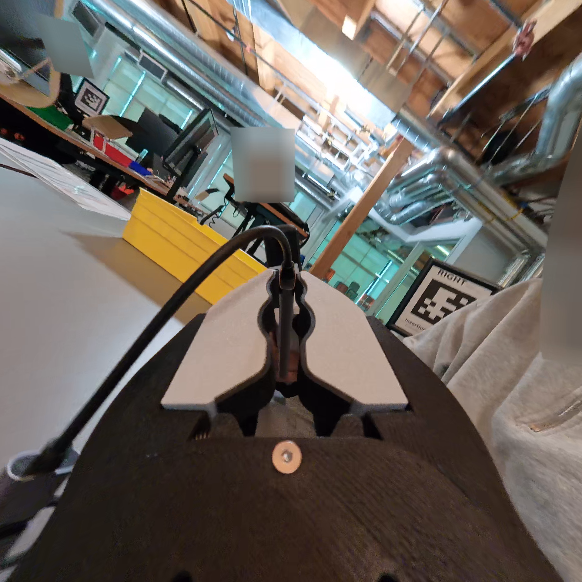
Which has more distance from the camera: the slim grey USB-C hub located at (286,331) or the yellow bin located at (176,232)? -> the yellow bin
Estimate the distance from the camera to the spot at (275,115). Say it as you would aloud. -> four hundred forty-one centimetres
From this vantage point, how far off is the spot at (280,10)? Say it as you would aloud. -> two hundred twenty-one centimetres
